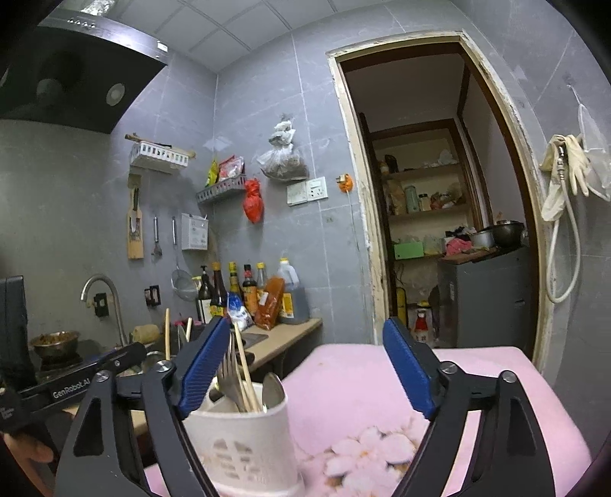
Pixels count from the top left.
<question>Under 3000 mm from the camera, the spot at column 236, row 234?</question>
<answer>Yes</answer>
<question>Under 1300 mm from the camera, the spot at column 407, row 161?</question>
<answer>No</answer>
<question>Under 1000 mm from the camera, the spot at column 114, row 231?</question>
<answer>Yes</answer>
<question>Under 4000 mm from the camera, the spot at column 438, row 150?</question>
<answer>Yes</answer>
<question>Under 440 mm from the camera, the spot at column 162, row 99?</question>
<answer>No</answer>
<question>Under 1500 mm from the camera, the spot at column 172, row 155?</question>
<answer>Yes</answer>
